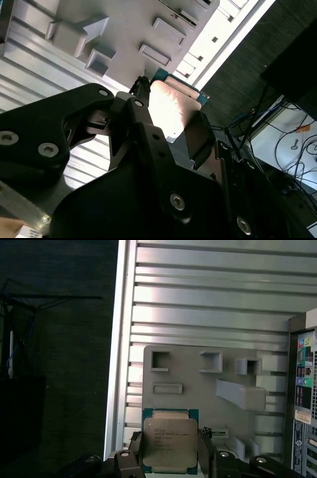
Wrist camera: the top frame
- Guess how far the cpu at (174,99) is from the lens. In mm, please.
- ~149 mm
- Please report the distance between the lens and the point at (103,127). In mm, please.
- ~109 mm
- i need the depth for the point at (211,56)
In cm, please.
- ~36 cm
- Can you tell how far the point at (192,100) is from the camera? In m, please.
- ~0.15 m
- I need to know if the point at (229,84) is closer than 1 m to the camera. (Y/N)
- N
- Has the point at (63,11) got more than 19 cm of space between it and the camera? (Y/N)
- Y
